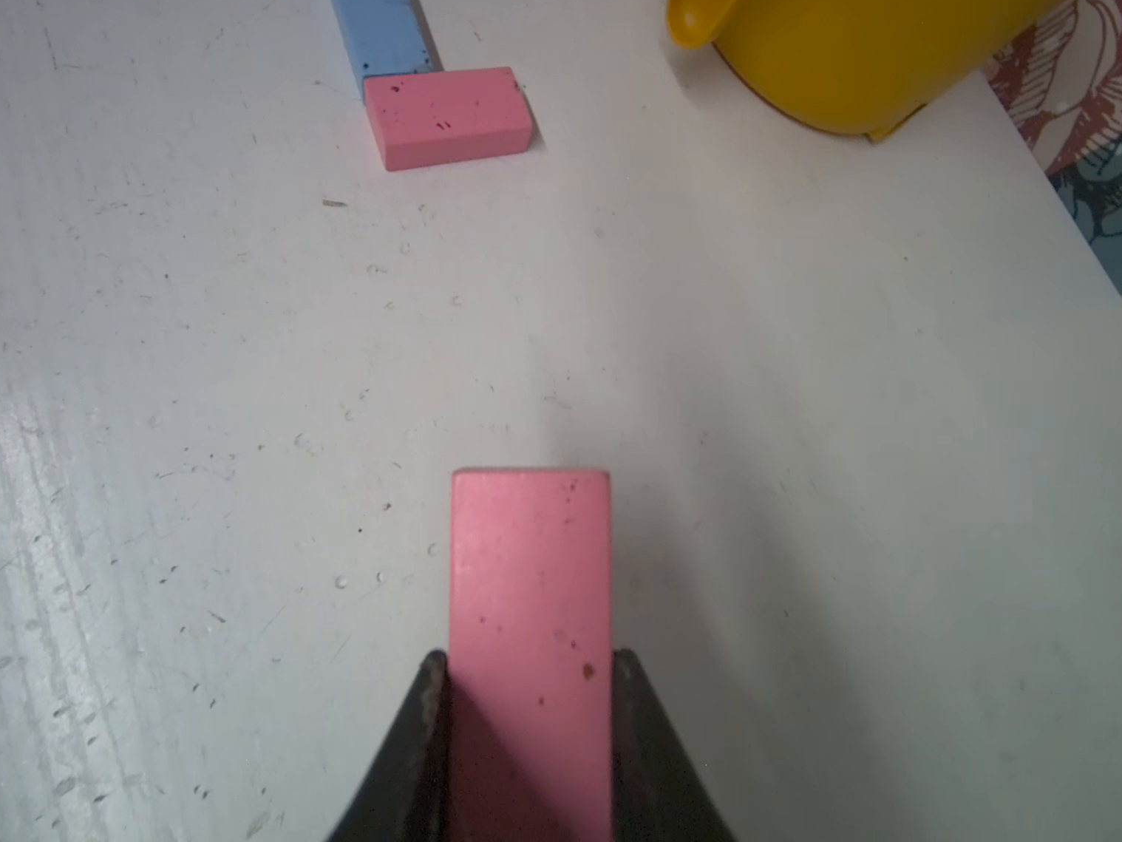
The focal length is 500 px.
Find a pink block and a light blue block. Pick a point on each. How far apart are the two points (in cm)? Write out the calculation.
Pink block: at (528, 655), depth ≈ 8.6 cm
Light blue block: at (384, 42), depth ≈ 19.3 cm
Offset in the image plane ≈ 17.8 cm
Depth offset = 19.3 - 8.6 = 10.7 cm
Total distance = √(offset in the image plane² + depth offset²) = √(17.8² + 10.7²) = 20.8 cm
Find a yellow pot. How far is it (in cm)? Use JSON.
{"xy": [848, 36], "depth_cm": 21.6}
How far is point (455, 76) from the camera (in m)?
0.20
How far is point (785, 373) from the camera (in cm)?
21.9
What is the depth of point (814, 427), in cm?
21.5
